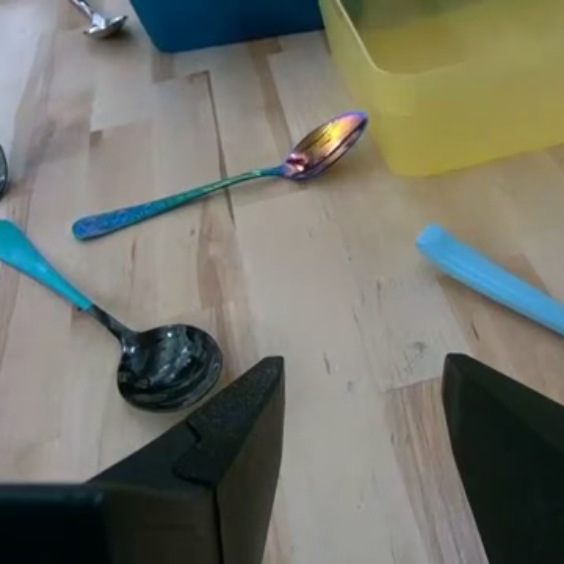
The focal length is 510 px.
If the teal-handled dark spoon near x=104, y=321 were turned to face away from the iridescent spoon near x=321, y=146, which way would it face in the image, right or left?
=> Left.
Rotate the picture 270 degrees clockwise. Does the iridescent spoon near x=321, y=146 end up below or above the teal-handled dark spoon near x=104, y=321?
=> Above.
